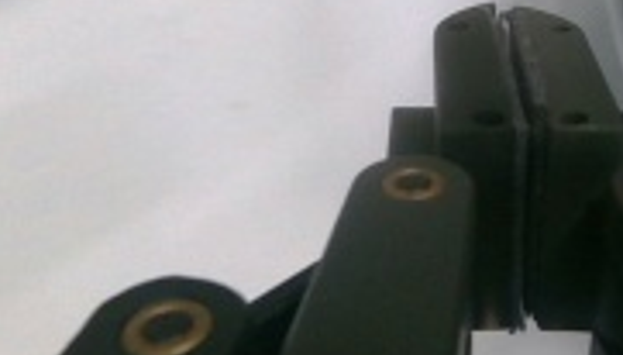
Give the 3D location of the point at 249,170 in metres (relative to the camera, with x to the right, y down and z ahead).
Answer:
(-0.013, -0.002, 0.169)

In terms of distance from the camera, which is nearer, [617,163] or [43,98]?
[617,163]

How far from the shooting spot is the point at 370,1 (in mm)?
181

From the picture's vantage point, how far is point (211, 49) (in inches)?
6.84

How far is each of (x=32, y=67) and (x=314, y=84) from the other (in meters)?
0.06

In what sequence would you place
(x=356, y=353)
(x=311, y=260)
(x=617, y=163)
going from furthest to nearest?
(x=311, y=260)
(x=617, y=163)
(x=356, y=353)

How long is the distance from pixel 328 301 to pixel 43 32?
0.13 m

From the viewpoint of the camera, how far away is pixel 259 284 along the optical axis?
0.16 meters

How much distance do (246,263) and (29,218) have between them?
0.141 ft

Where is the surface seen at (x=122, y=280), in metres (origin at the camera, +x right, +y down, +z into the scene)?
(-0.036, 0.020, 0.161)

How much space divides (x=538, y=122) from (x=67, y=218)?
0.11m

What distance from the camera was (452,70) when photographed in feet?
0.31

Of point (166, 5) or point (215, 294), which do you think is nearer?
point (215, 294)

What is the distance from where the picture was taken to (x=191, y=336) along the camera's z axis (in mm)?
65

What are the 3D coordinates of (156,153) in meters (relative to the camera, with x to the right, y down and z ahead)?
(-0.032, -0.006, 0.168)

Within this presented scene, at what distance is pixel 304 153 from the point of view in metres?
0.17

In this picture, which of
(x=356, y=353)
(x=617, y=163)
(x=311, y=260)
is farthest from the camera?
(x=311, y=260)

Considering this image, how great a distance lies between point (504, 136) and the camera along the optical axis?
0.08 m

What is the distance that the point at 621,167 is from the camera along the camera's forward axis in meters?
0.08

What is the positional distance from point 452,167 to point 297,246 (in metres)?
0.09

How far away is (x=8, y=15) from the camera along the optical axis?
0.17 meters

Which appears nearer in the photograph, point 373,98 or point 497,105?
point 497,105

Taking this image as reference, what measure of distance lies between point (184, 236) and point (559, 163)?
0.10m
